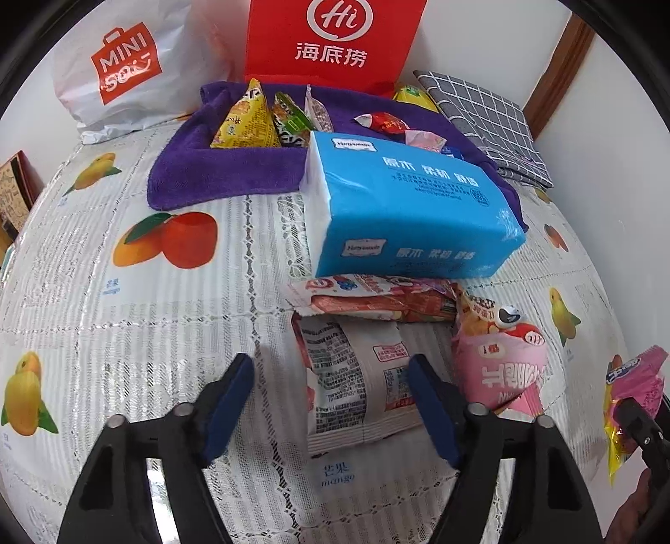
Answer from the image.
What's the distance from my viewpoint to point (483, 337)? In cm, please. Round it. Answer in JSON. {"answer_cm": 11}
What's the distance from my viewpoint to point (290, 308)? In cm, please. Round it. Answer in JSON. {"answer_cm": 15}
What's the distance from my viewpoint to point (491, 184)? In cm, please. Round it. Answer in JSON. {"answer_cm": 17}
